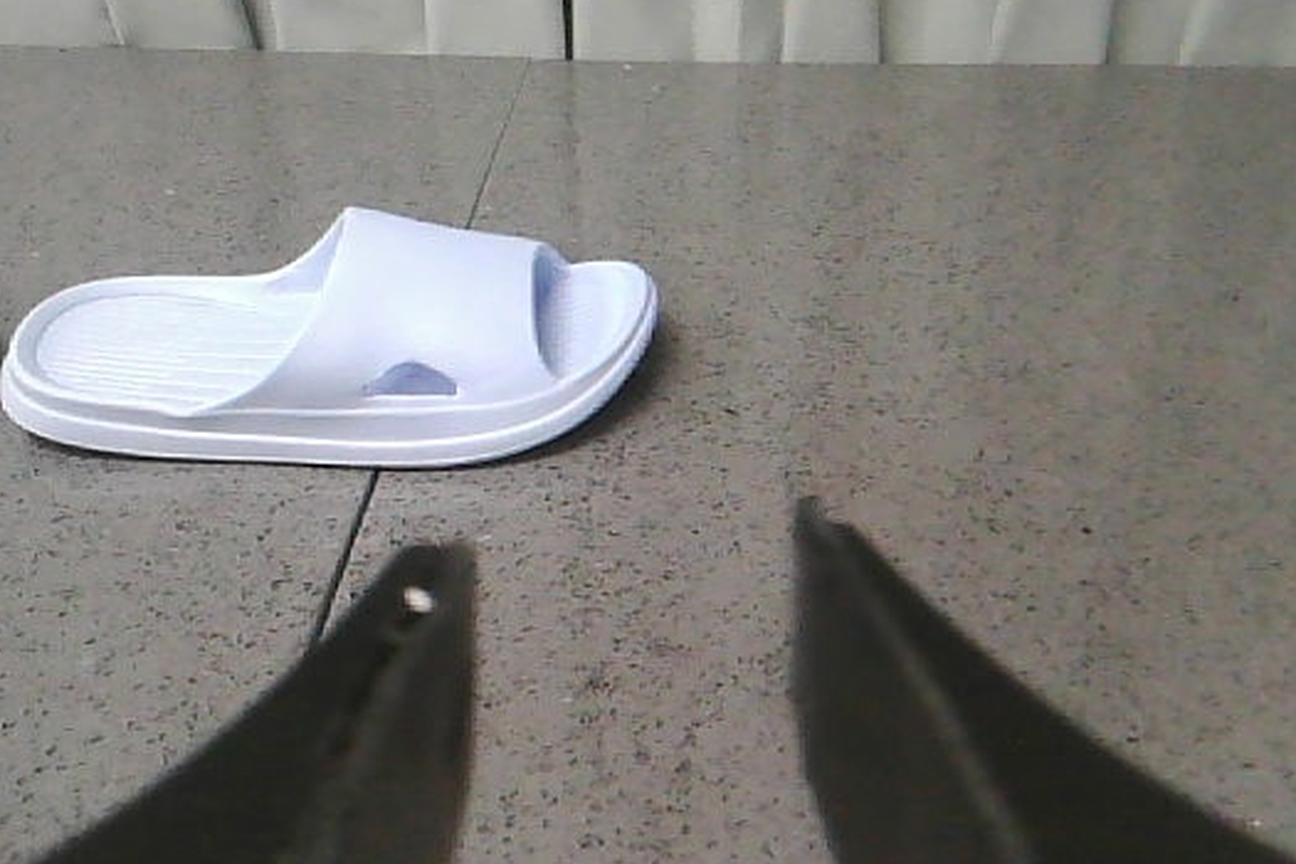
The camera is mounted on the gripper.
The slipper near (x=411, y=344) length? Use a full sentence.
From one end to the other, the slipper near (x=411, y=344) is roughly 22.9 cm.
How far is the slipper near (x=411, y=344) from me, looking through this camera? Use a full sentence.
Seen from the camera, the slipper near (x=411, y=344) lies at a depth of 42.0 cm.
